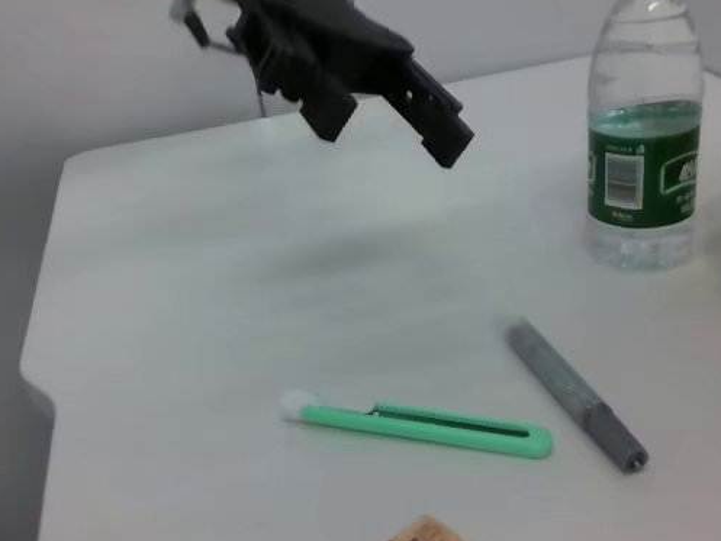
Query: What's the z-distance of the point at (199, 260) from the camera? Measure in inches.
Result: 23.7 in
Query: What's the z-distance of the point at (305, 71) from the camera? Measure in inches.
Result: 14.6 in
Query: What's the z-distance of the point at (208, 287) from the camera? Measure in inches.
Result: 22.2 in
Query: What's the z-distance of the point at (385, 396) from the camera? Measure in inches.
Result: 17.1 in
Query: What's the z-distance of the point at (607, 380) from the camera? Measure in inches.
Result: 16.8 in
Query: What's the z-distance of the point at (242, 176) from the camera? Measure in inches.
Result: 29.1 in
